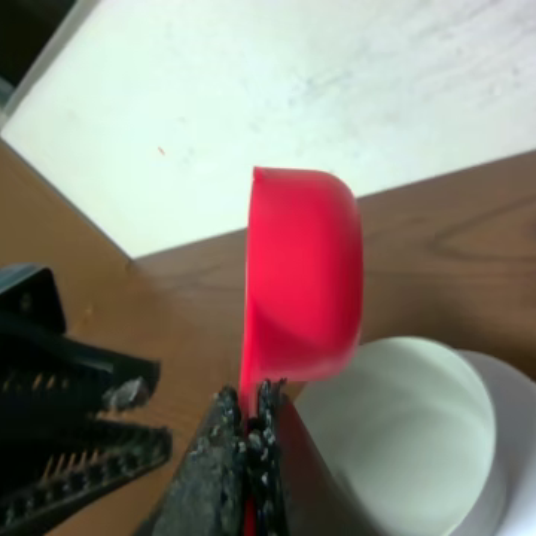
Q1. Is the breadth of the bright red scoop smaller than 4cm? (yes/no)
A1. Yes

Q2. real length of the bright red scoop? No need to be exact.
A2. 5cm

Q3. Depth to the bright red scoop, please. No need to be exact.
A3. 10cm

